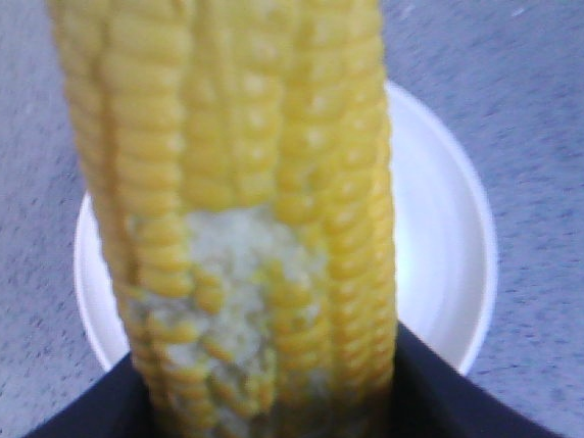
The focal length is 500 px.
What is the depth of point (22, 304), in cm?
27.2
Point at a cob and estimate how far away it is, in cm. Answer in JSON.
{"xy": [245, 235], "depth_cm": 7.1}
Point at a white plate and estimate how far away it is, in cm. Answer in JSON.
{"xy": [448, 246], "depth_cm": 23.9}
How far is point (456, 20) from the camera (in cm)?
26.8
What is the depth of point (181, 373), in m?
0.08
